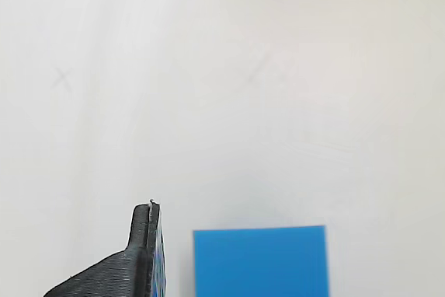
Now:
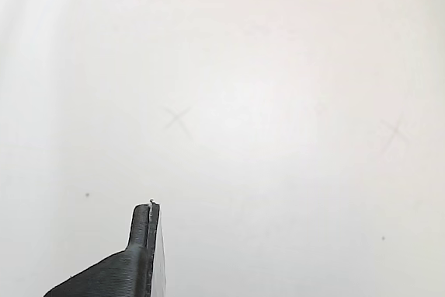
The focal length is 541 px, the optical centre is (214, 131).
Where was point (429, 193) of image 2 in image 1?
out of view
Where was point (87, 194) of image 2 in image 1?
out of view
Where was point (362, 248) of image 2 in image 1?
out of view
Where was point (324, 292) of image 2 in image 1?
out of view
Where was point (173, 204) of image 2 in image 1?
out of view
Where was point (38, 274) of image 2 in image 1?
out of view
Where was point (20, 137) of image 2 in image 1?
out of view
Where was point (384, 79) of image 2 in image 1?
out of view
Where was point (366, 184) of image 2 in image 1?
out of view
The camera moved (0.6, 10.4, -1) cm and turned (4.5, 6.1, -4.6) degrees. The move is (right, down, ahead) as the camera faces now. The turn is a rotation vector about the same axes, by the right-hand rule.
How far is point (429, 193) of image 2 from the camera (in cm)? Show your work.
Same point in image 1: out of view, so can't triangulate
Depth ≈ 24.5 cm
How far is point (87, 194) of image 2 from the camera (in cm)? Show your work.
Same point in image 1: out of view, so can't triangulate
Depth ≈ 22.5 cm
